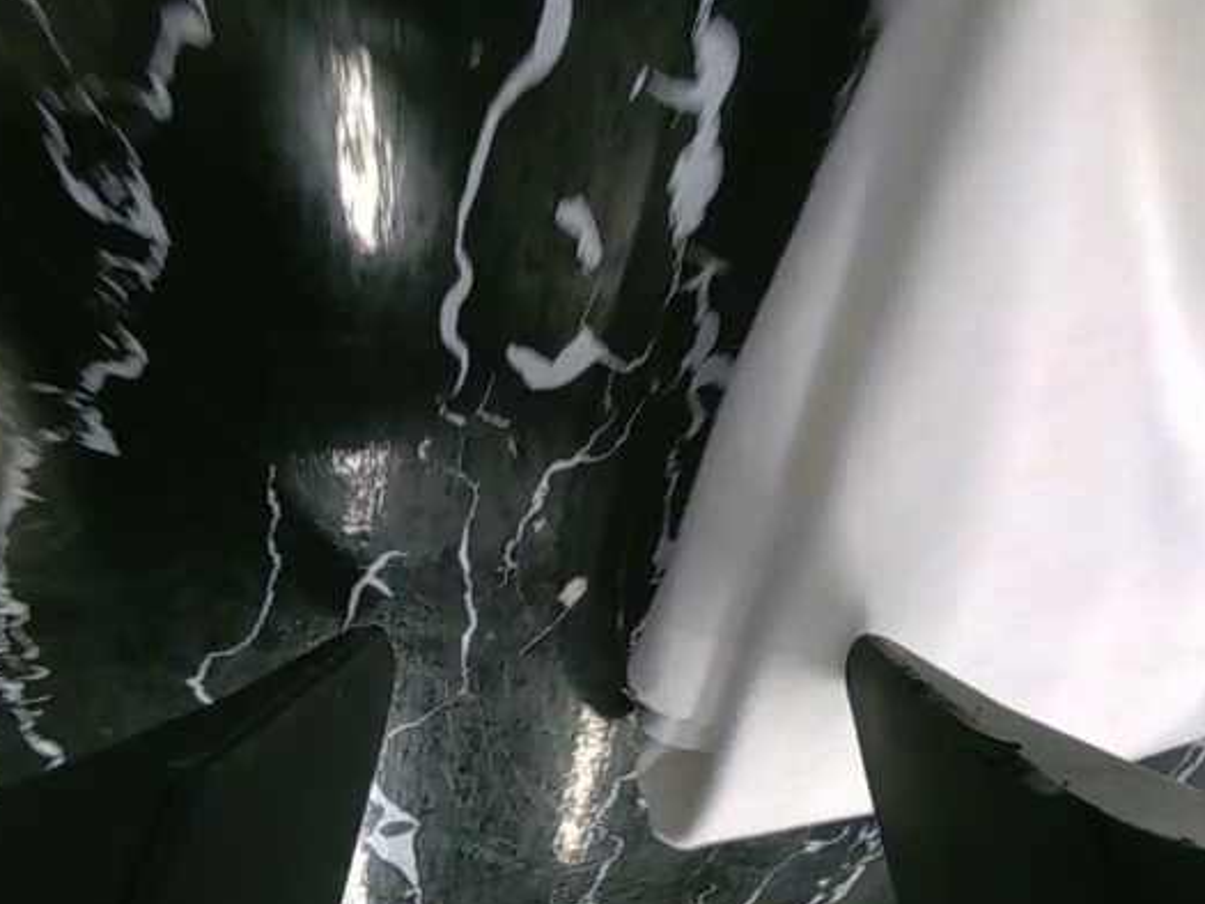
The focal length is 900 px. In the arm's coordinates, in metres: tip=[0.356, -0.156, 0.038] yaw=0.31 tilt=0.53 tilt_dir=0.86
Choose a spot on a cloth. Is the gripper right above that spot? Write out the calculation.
Cloth: at (1036, 439)
Spot straight below the gripper: (558, 573)
Error right in the image ≈ 0.078 m
Error up in the image ≈ 0.027 m
Image right, in the arm's axes = (cos(yaw), sin(yaw)) = (cos(0.31), sin(0.31)) = (0.952, 0.305)
Image up, in the arm's axes = (-sin(yaw), cos(yaw)) = (-0.305, 0.952)
Move = error right × image right + error up × image up = 0.078 × (0.952, 0.305) + 0.027 × (-0.305, 0.952) = (0.066, 0.049) m
Goal = tip + move = (0.356, -0.156) + (0.066, 0.049) = (0.422, -0.107) m
Distance to move = √(0.066² + 0.049²) = 0.082 m
Lined up (within 0.02 m)? 0.082 ≥ 0.02, so no
